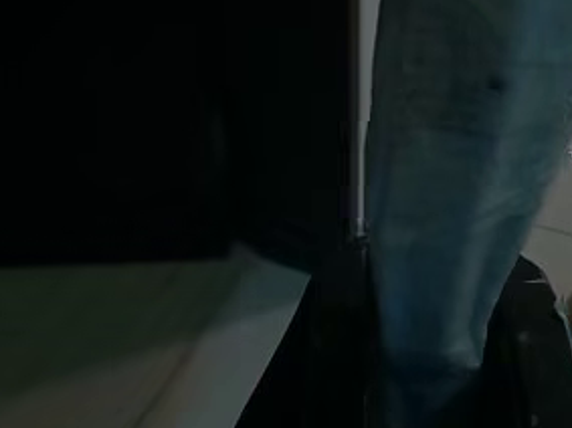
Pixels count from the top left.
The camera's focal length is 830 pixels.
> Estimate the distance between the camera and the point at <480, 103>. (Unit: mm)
~61 millimeters.
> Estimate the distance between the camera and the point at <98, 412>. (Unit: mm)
~952 millimeters.
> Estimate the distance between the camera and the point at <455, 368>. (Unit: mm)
~77 millimeters.
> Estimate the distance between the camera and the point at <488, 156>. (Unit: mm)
~63 millimeters.
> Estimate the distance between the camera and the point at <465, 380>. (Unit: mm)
~78 millimeters.
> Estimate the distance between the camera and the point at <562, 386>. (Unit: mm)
~70 millimeters.
